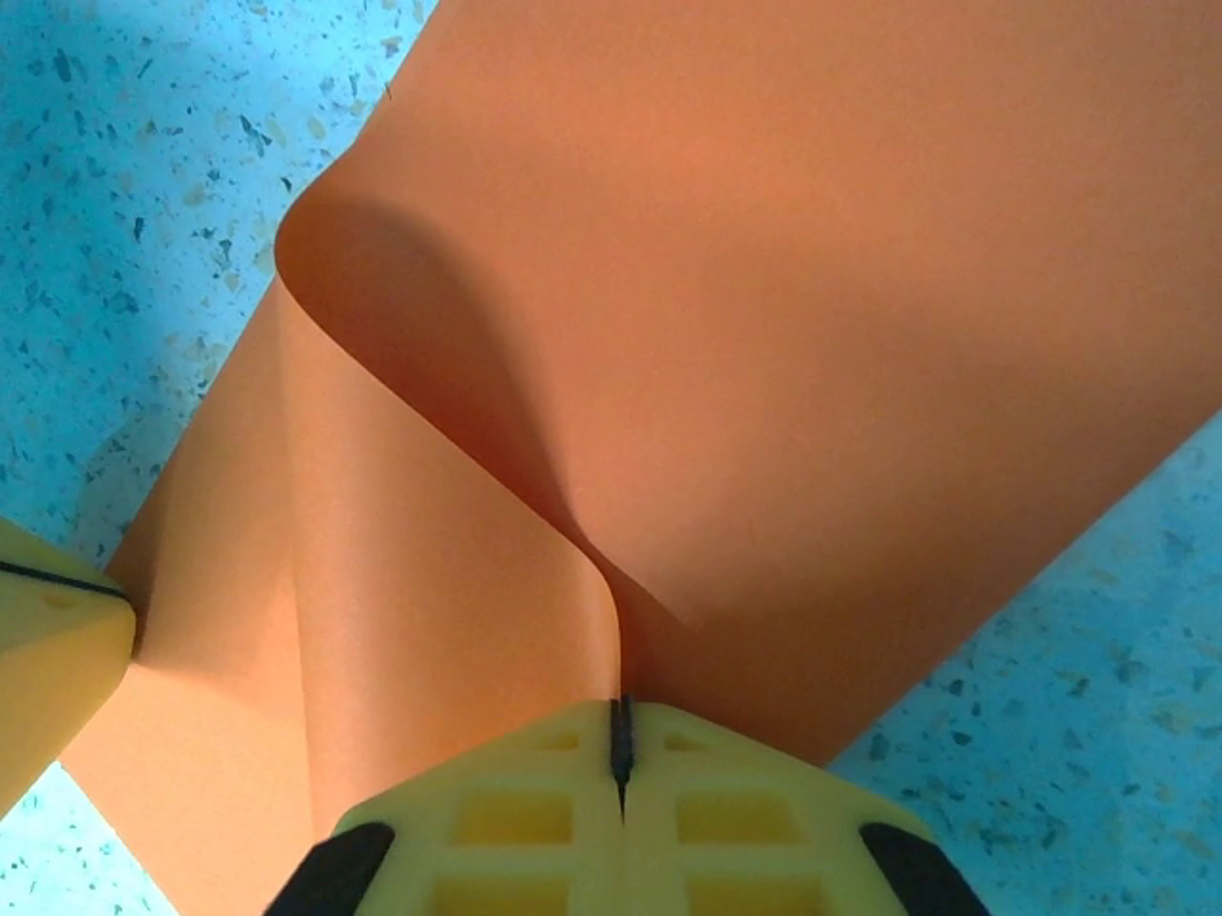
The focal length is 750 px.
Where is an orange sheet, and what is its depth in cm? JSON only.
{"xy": [816, 304], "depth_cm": 8.4}
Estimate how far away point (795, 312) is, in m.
0.084
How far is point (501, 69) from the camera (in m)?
0.093
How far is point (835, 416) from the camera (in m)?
0.084
